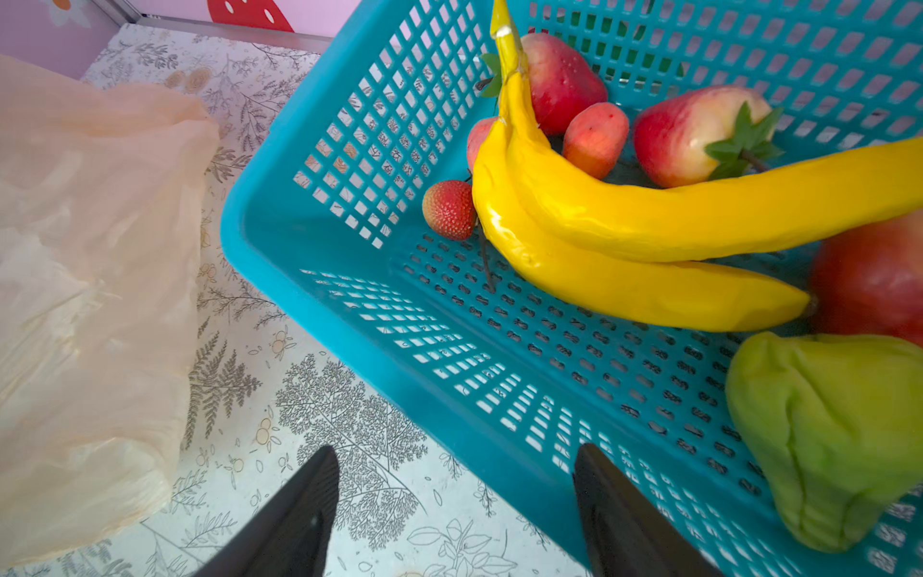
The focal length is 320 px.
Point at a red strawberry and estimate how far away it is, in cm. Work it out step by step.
Position in the image: (450, 215)
Opposite edges: (444, 182), (454, 240)
Span in the image = sqrt((454 - 444)**2 + (240 - 182)**2) = 59 px
Actual span ~ 3.6 cm
Distance from the camera = focal length * actual span / span in the image = 320 * 3.6 / 59 = 19.5 cm
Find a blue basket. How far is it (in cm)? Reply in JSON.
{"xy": [597, 375], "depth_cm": 17.7}
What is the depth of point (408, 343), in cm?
12.9
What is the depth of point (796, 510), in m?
0.122
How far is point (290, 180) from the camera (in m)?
0.167
